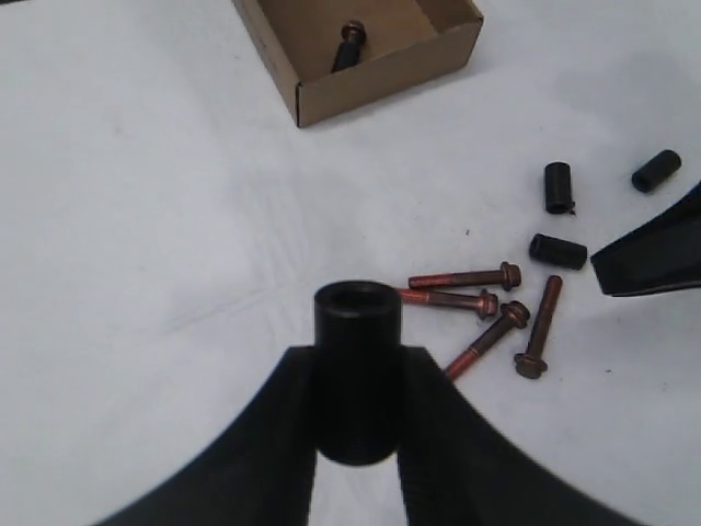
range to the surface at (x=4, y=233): 345mm
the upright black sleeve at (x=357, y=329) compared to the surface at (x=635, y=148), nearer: the upright black sleeve at (x=357, y=329)
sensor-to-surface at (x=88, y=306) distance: 332mm
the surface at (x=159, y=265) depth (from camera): 345mm
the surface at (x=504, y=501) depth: 64mm
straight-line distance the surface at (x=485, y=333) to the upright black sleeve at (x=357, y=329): 252mm
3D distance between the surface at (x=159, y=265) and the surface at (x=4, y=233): 99mm
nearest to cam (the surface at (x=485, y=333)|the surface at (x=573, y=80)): the surface at (x=485, y=333)
